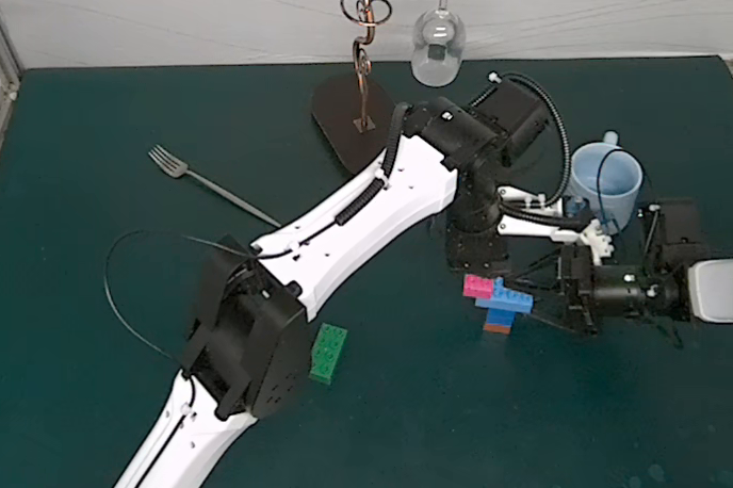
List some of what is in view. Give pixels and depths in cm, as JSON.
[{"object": "wine glass hanging", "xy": [439, 44], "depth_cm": 100.1}, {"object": "silver metal fork", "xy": [168, 162], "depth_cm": 113.3}]
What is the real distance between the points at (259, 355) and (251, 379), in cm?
2.8
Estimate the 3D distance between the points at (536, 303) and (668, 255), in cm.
15.7
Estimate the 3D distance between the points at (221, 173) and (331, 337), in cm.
31.1
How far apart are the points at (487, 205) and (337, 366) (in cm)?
29.1
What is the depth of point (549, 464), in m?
0.853
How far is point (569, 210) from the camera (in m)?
0.798
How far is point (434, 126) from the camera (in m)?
0.678
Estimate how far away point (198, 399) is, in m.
0.616
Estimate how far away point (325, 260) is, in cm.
59.4
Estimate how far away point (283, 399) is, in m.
0.623
